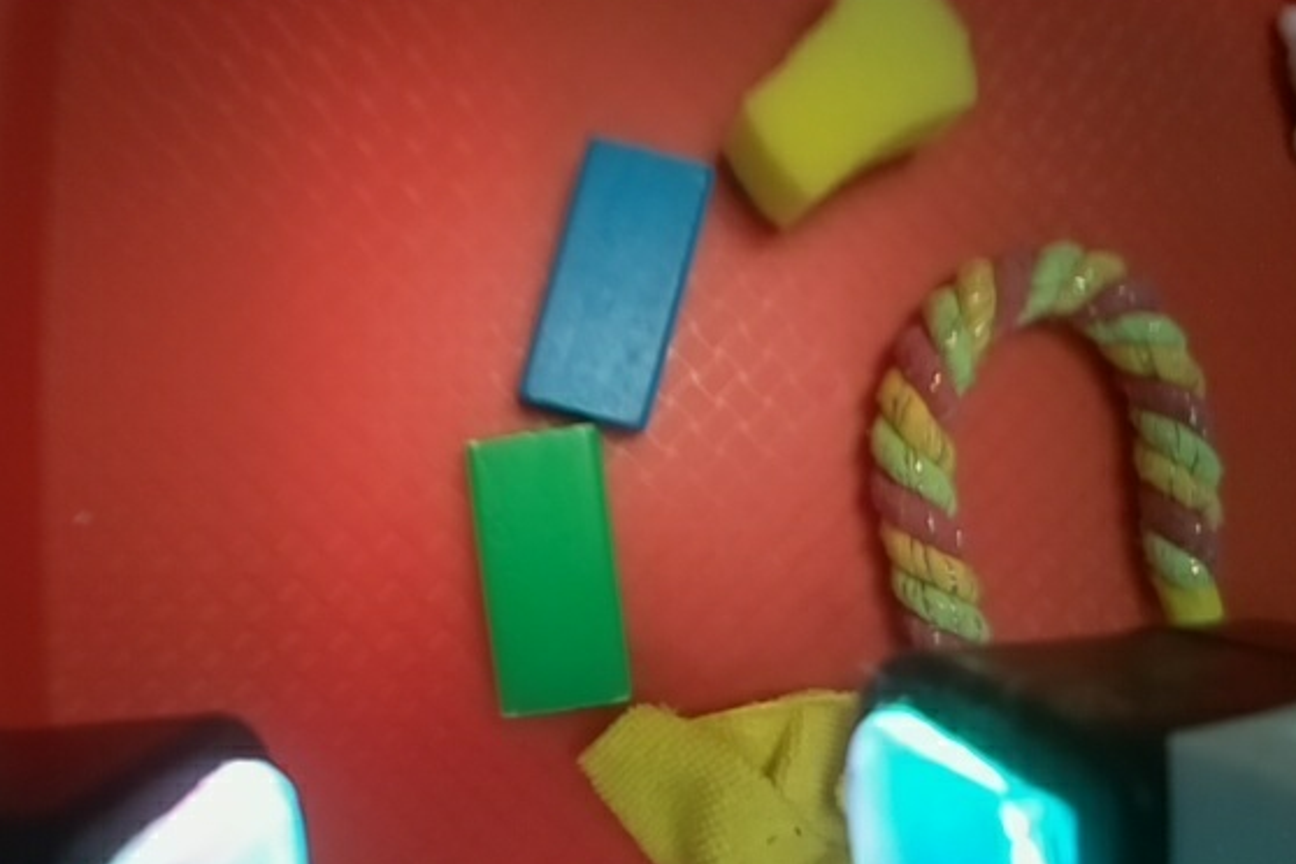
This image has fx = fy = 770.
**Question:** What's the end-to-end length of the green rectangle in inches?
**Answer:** 2.3 inches.

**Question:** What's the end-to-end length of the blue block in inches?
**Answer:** 2.4 inches.

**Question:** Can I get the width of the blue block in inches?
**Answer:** 1.1 inches.

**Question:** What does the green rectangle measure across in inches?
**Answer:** 1.1 inches.

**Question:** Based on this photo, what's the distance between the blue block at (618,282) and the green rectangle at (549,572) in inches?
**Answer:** 2.5 inches.

